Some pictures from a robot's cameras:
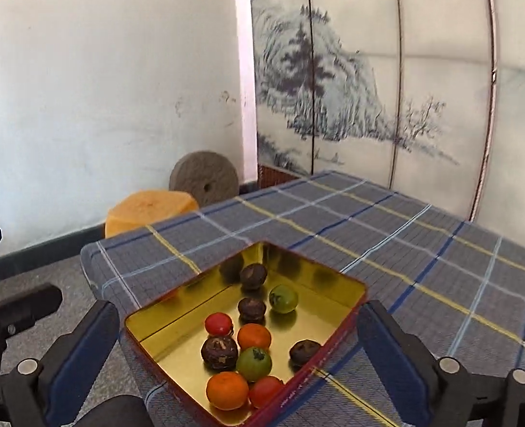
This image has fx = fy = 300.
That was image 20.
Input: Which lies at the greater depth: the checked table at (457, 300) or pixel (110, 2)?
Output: In this photo, of the checked table at (457, 300) and pixel (110, 2), the more distant one is pixel (110, 2).
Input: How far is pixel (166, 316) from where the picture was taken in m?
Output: Pixel (166, 316) appears at a camera distance of 0.33 m.
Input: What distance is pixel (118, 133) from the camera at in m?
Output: The distance from the camera to pixel (118, 133) comes out to 1.48 m.
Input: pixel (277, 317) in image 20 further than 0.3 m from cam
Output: Yes.
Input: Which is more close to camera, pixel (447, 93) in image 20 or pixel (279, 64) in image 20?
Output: Between pixel (447, 93) in image 20 and pixel (279, 64) in image 20, the one more in the foreground is pixel (447, 93) in image 20.
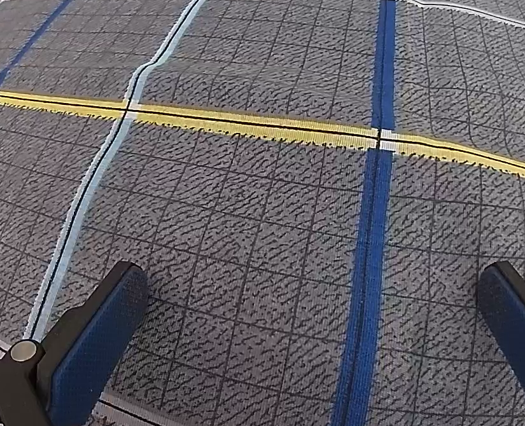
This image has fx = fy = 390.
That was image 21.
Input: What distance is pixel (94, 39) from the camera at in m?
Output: From the lens, pixel (94, 39) is about 0.19 m away.
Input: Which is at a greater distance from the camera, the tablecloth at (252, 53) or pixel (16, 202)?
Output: Seen from the camera, of the tablecloth at (252, 53) and pixel (16, 202) the further one is the tablecloth at (252, 53).
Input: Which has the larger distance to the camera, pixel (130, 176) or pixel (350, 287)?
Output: Given pixel (130, 176) and pixel (350, 287), the farther one from the lens is pixel (130, 176).
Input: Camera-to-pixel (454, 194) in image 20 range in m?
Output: The camera is separated from pixel (454, 194) in image 20 by 0.92 m.
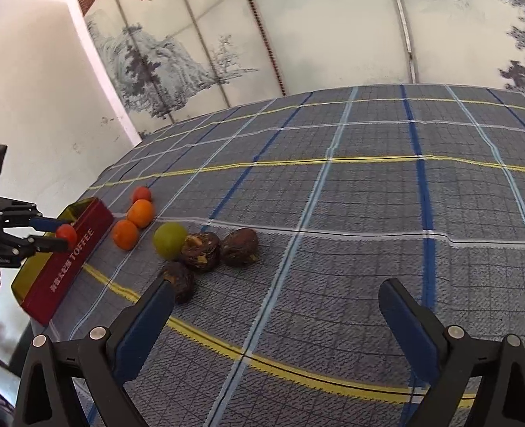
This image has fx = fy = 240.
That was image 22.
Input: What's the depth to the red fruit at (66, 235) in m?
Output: From the lens, the red fruit at (66, 235) is about 0.21 m away.
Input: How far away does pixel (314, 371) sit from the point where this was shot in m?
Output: The estimated depth of pixel (314, 371) from the camera is 0.11 m.
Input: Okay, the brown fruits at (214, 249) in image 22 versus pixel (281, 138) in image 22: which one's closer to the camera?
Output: From the camera's viewpoint, the closer of the brown fruits at (214, 249) in image 22 and pixel (281, 138) in image 22 is the brown fruits at (214, 249) in image 22.
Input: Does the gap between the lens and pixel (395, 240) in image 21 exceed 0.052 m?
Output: Yes.
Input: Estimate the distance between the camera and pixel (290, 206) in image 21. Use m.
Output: Seen from the camera, pixel (290, 206) in image 21 lies at a depth of 0.13 m.
